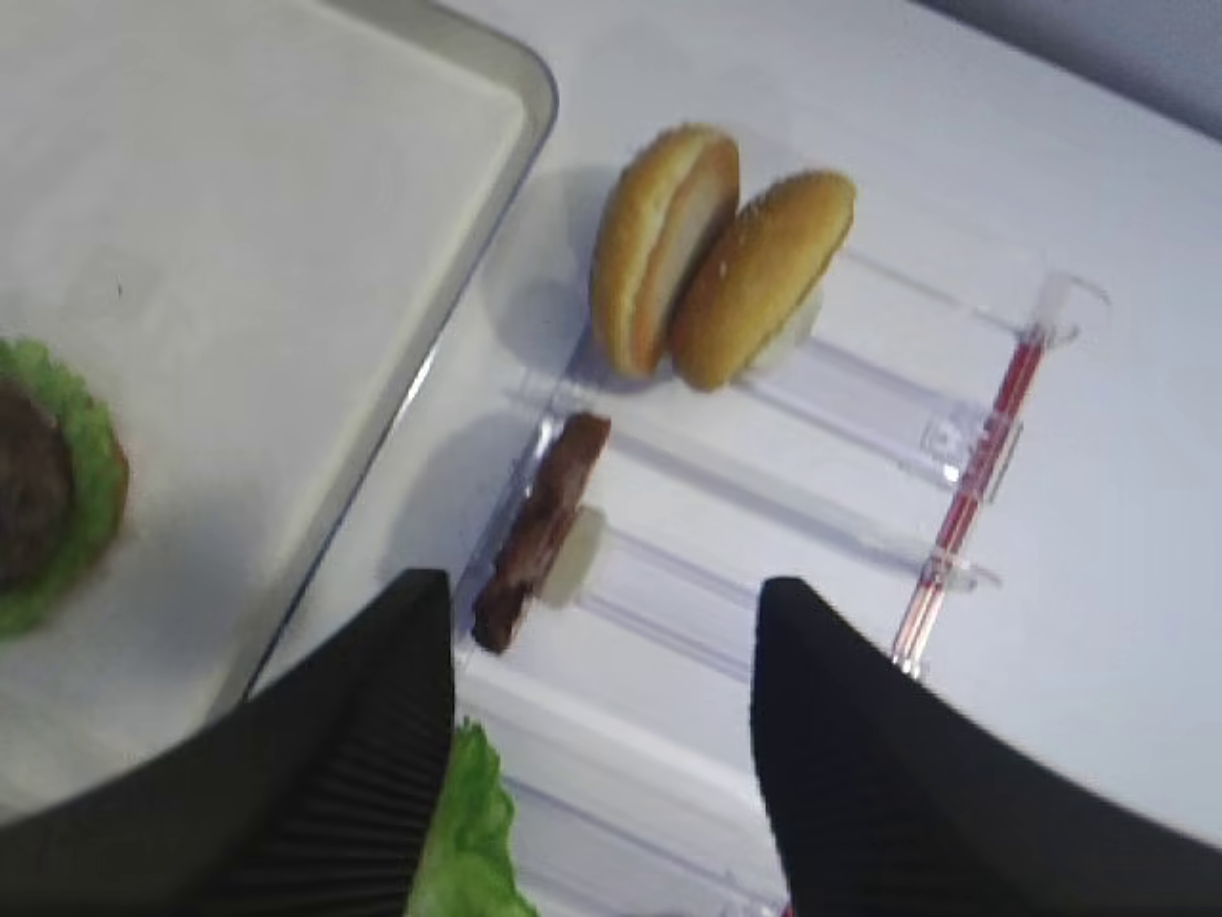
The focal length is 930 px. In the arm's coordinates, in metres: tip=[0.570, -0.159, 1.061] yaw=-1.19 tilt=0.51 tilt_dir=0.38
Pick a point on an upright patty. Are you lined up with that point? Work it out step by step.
Upright patty: pixel (545, 526)
Spot straight below the gripper: (610, 576)
Offset right in the image ≈ -0.020 m
Offset up in the image ≈ 0.017 m
Image right, in the arm's axes = (cos(yaw), sin(yaw)) = (cos(-1.19), sin(-1.19)) = (0.372, -0.928)
Image up, in the arm's axes = (-sin(yaw), cos(yaw)) = (0.928, 0.372)
Move = offset right × image right + offset up × image up = -0.020 × (0.372, -0.928) + 0.017 × (0.928, 0.372) = (0.008, 0.025) m
Goal = tip + move = (0.570, -0.159) + (0.008, 0.025) = (0.578, -0.134) m
Length of the move = √(0.008² + 0.025²) = 0.026 m
Lined up (within 0.02 m)? 0.026 ≥ 0.02, so no
